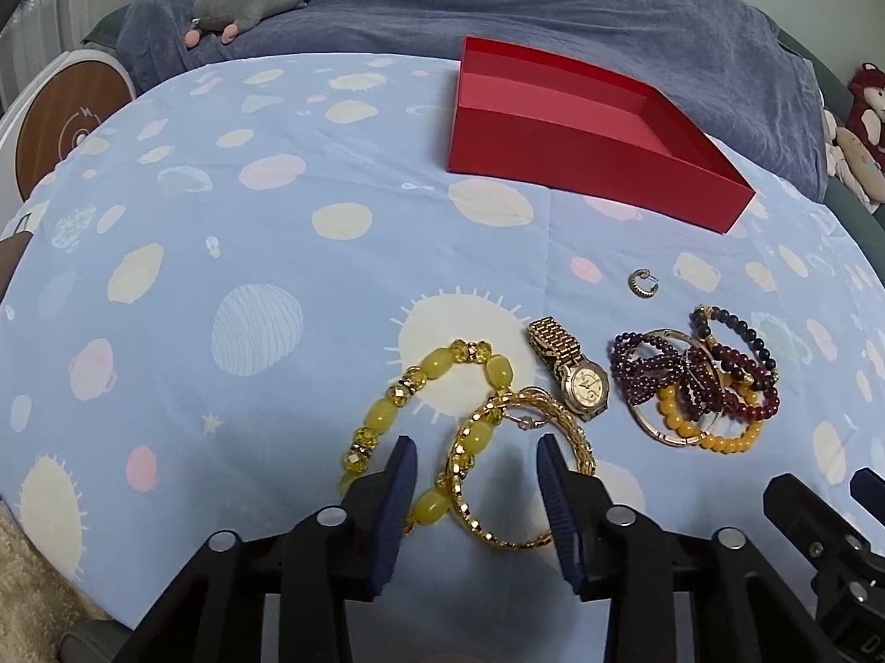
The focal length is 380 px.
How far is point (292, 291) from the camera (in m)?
0.161
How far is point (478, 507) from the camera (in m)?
0.126
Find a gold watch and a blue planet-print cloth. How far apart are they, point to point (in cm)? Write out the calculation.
Gold watch: pixel (582, 380), depth ≈ 15.2 cm
Blue planet-print cloth: pixel (262, 240), depth ≈ 17.5 cm
Difference in the image plane ≈ 17.2 cm
Depth difference = 17.5 - 15.2 = 2.3 cm
Total distance = sqrt(difference in the image plane^2 + depth difference^2) = sqrt(17.2^2 + 2.3^2) = 17.4 cm
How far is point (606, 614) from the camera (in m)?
0.109
